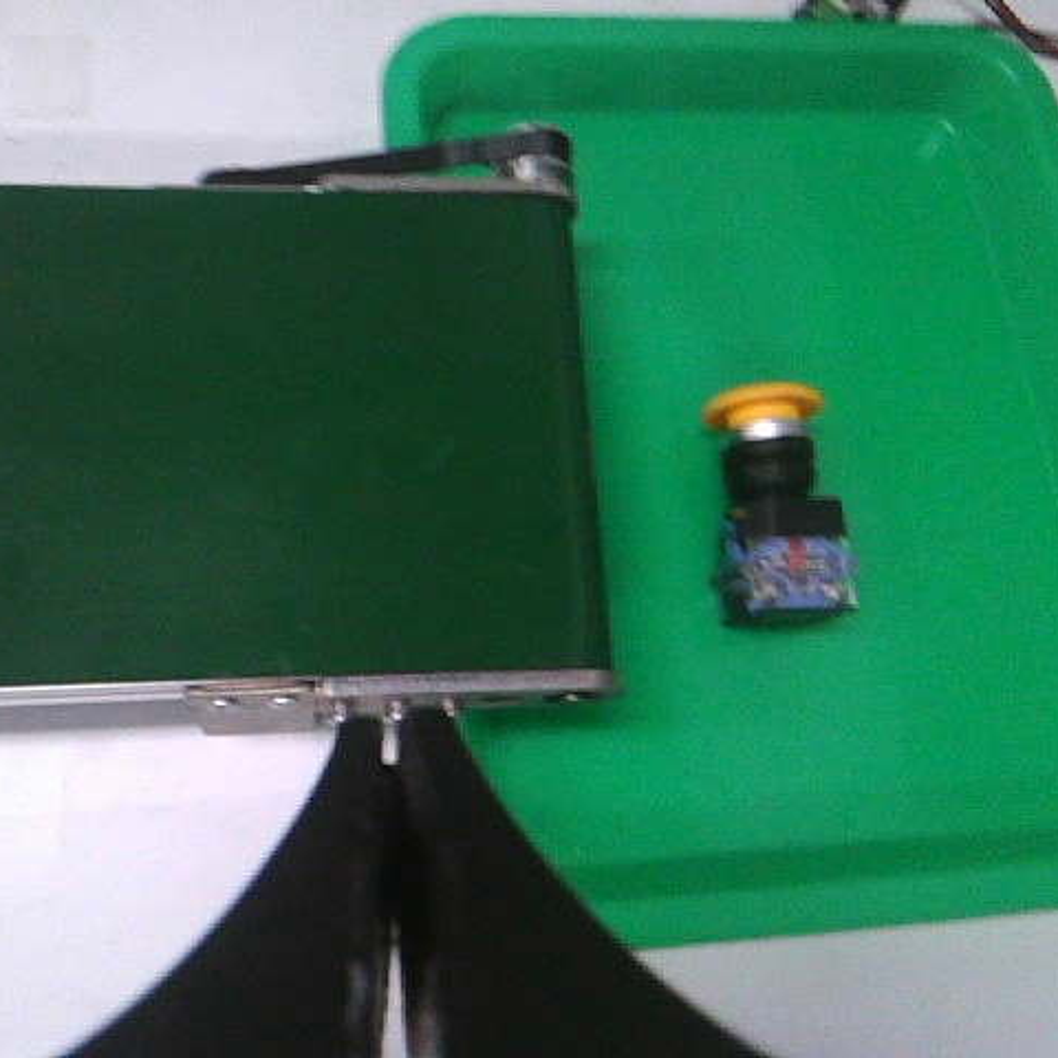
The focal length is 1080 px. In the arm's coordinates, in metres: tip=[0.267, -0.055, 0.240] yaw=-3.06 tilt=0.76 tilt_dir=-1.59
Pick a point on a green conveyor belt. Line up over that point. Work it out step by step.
Green conveyor belt: at (139, 441)
Spot straight below the gripper: (346, 907)
Error right in the picture ≈ -0.059 m
Error up in the picture ≈ 0.114 m
Picture right, in the arm's axes = (cos(yaw), sin(yaw)) = (cos(-3.06), sin(-3.06)) = (-0.997, -0.082)
Picture up, in the arm's axes = (-sin(yaw), cos(yaw)) = (0.082, -0.997)
Move = error right × picture right + error up × picture up = -0.059 × (-0.997, -0.082) + 0.114 × (0.082, -0.997) = (0.068, -0.109) m
Goal = tip + move = (0.267, -0.055) + (0.068, -0.109) = (0.335, -0.164) m
Length of the move = √(0.068² + (-0.109)²) = 0.128 m
Lined up already (within 0.02 m)? 0.128 ≥ 0.02, so no
